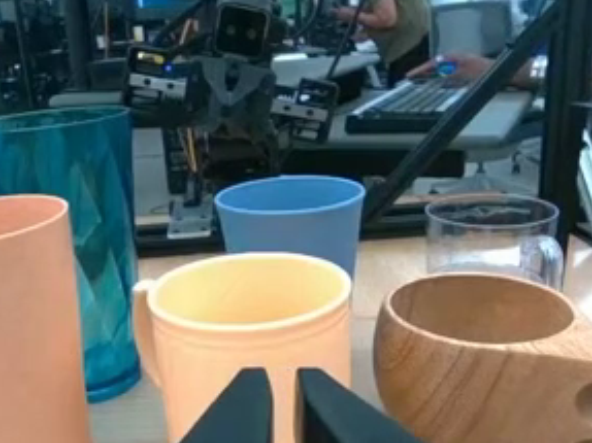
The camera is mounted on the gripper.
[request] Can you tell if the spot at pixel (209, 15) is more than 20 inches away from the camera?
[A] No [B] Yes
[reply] B
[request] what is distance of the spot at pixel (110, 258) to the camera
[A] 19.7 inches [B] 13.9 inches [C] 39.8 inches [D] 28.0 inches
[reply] B
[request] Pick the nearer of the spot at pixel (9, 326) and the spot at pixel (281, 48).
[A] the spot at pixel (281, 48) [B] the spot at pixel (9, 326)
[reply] B
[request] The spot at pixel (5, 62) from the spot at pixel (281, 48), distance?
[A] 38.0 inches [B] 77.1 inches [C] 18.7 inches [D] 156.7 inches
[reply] D
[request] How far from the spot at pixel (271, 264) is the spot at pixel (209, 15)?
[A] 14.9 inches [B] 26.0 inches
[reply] A
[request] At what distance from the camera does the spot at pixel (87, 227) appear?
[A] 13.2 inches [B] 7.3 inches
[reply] A
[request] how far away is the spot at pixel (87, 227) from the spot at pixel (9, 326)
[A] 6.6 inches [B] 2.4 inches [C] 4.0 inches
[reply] C
